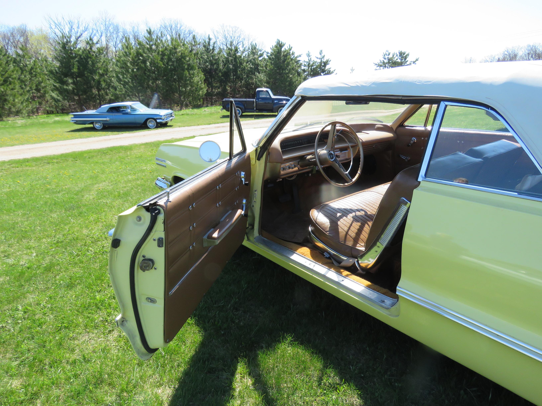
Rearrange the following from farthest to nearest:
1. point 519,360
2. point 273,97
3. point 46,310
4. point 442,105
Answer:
point 273,97 → point 46,310 → point 442,105 → point 519,360

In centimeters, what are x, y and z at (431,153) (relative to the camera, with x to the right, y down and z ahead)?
(83, -26, 167)

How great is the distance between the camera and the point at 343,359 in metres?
2.18

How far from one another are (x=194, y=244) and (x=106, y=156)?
27.9ft

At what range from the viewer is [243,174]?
2506mm

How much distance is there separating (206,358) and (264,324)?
495 millimetres

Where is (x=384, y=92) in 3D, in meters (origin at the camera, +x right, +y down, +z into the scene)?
(0.64, -0.62, 1.82)

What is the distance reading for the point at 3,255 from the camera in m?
3.66

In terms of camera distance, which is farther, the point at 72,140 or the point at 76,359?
the point at 72,140

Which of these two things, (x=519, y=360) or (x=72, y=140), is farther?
(x=72, y=140)

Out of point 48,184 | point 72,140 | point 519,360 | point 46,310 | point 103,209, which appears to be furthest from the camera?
point 72,140

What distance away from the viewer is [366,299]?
1.94 meters

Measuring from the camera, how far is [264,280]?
3000 millimetres

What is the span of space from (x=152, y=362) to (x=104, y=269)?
59.5 inches

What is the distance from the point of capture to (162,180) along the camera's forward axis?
3.09m

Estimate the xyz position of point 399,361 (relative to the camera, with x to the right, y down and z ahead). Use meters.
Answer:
(0.85, 1.05, 2.14)

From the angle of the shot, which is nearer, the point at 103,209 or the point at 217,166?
the point at 217,166

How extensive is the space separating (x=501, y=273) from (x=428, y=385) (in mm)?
1031

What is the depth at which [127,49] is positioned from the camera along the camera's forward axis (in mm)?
22875

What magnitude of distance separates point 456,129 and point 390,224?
0.62 meters

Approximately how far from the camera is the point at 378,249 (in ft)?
6.73

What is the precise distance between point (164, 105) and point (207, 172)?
25174mm

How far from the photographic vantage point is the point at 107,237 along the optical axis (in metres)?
4.02
